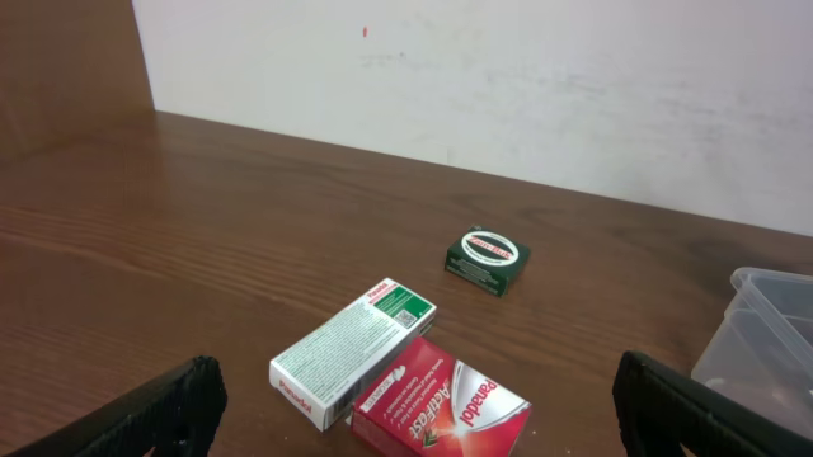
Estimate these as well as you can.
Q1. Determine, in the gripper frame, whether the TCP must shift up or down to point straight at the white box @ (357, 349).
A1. You'd move down.

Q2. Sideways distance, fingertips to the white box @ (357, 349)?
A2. 1.4 in left, more or less.

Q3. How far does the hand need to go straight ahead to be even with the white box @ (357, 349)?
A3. That'd be 5.6 in.

